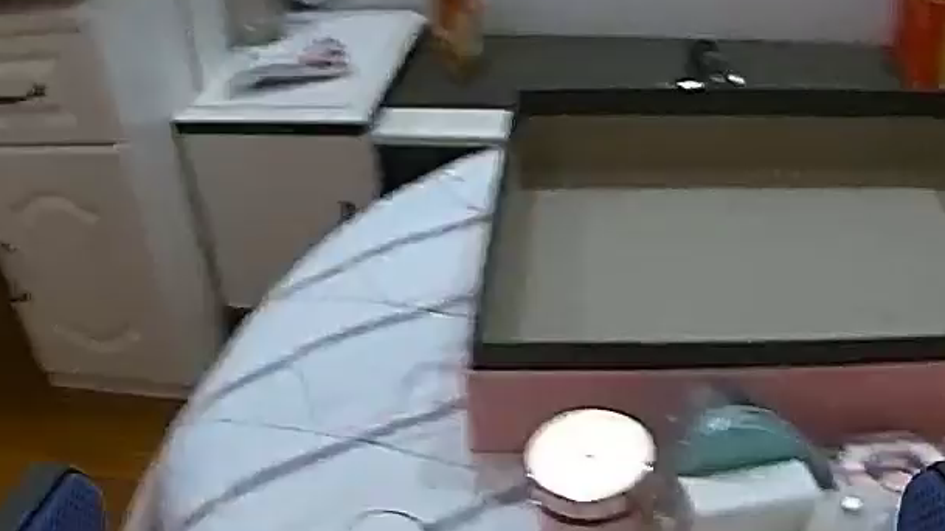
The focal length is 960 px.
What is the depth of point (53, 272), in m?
1.344
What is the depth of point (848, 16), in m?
1.507
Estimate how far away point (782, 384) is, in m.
0.370
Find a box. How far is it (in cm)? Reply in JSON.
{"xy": [840, 258], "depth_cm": 49.4}
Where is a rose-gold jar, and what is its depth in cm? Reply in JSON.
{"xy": [590, 461], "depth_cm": 32.7}
